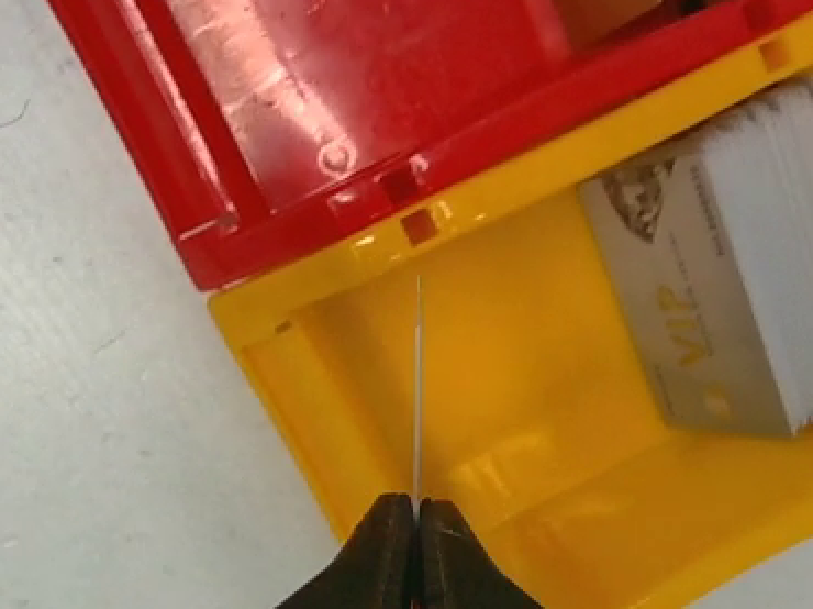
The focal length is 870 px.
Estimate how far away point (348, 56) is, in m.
0.251
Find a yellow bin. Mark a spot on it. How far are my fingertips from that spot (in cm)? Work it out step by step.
Where the fingertips would meet: at (413, 521), depth: about 14.9 cm
Yellow bin: at (614, 513), depth: about 26.2 cm
Forward = object depth - fingertip depth = 26.2 - 14.9 = 11.3 cm
Right of the fingertips: about 5.9 cm
Down from the fingertips: about 1.2 cm
Distance = sqrt(forward^2 + right^2 + down^2) = sqrt(11.3^2 + 5.9^2 + 1.2^2) = 12.8 cm
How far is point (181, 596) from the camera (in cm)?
28.3
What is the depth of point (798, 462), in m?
0.242
